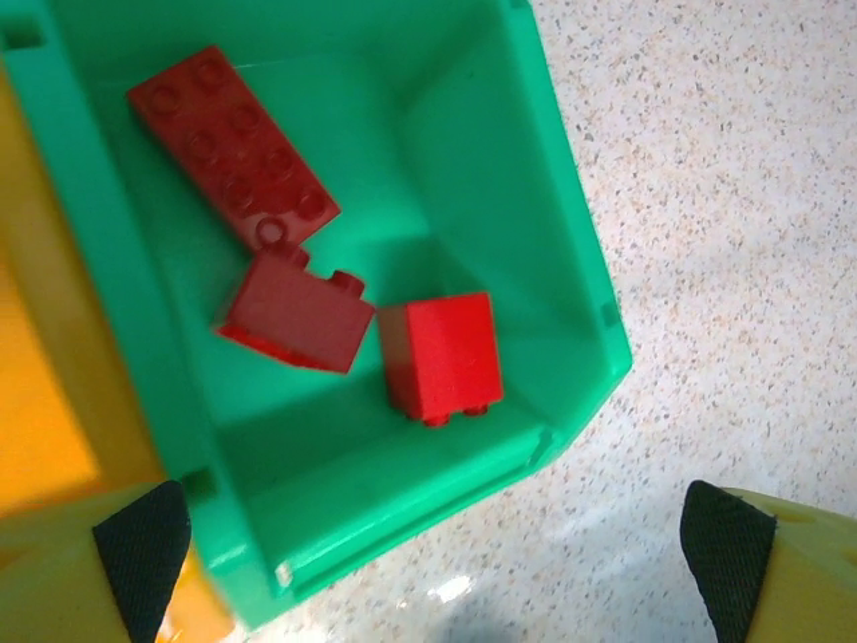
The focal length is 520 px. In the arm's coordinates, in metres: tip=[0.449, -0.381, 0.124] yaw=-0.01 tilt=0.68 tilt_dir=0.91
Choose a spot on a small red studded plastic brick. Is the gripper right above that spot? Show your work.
Small red studded plastic brick: pixel (197, 106)
Going straight down, the gripper lands at: (310, 430)
Offset right in the picture ≈ -0.040 m
Offset up in the picture ≈ 0.102 m
Picture right, in the arm's axes = (cos(yaw), sin(yaw)) = (cos(-0.01), sin(-0.01)) = (1.000, -0.010)
Picture up, in the arm's axes = (-sin(yaw), cos(yaw)) = (0.010, 1.000)
Move = offset right * picture right + offset up * picture up = -0.040 * (1.000, -0.010) + 0.102 * (0.010, 1.000) = (-0.039, 0.102) m
Goal = tip + move = (0.449, -0.381) + (-0.039, 0.102) = (0.410, -0.279) m
Distance to move = sqrt((-0.039)^2 + 0.102^2) = 0.109 m
Lined up (within 0.02 m)? 0.109 >= 0.02, so no
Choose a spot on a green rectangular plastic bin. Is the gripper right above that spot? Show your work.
Green rectangular plastic bin: pixel (418, 106)
Going straight down, the gripper lands at: (310, 430)
Offset right in the picture ≈ 0.033 m
Offset up in the picture ≈ 0.116 m
Picture right, in the arm's axes = (cos(yaw), sin(yaw)) = (cos(-0.01), sin(-0.01)) = (1.000, -0.010)
Picture up, in the arm's axes = (-sin(yaw), cos(yaw)) = (0.010, 1.000)
Move = offset right * picture right + offset up * picture up = 0.033 * (1.000, -0.010) + 0.116 * (0.010, 1.000) = (0.034, 0.116) m
Goal = tip + move = (0.449, -0.381) + (0.034, 0.116) = (0.483, -0.265) m
Distance to move = sqrt(0.034^2 + 0.116^2) = 0.121 m
Lined up (within 0.02 m)? 0.121 >= 0.02, so no
